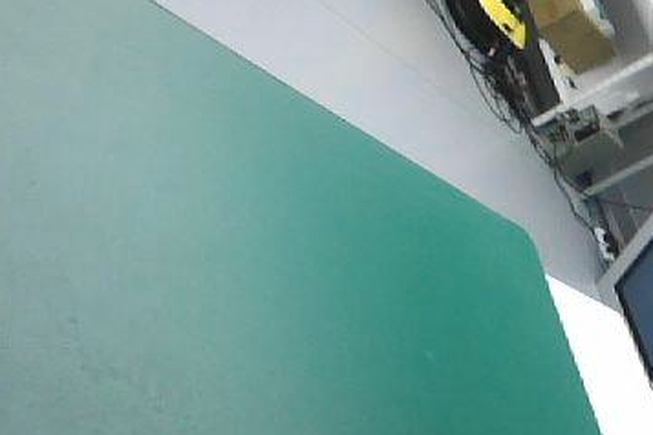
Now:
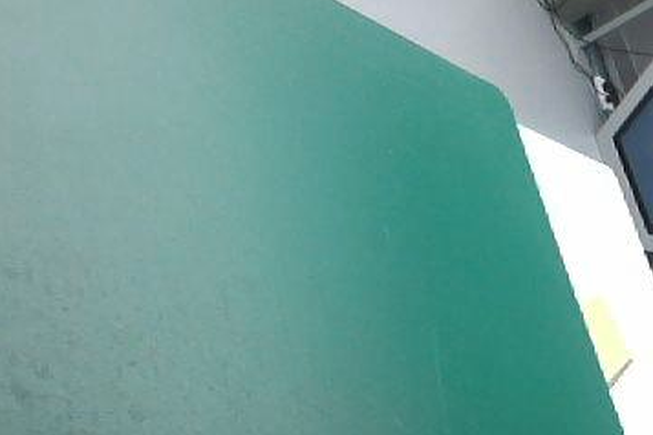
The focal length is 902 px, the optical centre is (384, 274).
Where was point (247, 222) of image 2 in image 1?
[310, 339]
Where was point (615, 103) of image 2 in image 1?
[616, 253]
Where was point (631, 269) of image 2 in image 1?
[646, 413]
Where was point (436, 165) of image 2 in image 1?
[472, 297]
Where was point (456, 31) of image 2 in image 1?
[465, 181]
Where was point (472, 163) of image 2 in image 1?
[504, 297]
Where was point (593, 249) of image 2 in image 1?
[605, 391]
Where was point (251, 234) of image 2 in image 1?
[313, 351]
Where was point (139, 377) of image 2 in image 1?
out of view
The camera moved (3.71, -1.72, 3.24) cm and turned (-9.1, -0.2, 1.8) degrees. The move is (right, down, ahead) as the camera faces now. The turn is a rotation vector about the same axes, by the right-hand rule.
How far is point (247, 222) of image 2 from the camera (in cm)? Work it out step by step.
Same point in image 1: (310, 339)
Lens distortion: small
With the camera's turn undone = (310, 339) rotated by (9.1, 0.2, -1.8) degrees = (313, 198)
Parallax in x = 313 - 247 = 66 px
Pixels from centre = 313 - 384 = -71 px
Depth = (focal length * move right - pixels from centre * move ahead) / parallax = (902 * 3.71 - (-71) * 3.24) / 66 = (3346.42 - (-230.04)) / 66 = 3576.46 / 66 = 54.2 cm
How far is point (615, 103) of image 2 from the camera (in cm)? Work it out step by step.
Same point in image 1: (616, 253)
Lens distortion: small
With the camera's turn undone = (616, 253) rotated by (9.1, 0.2, -1.8) degrees = (620, 100)
Parallax in x = 620 - 615 = 5 px, too small to triangulate
Estimated depth ~ 434.7 cm
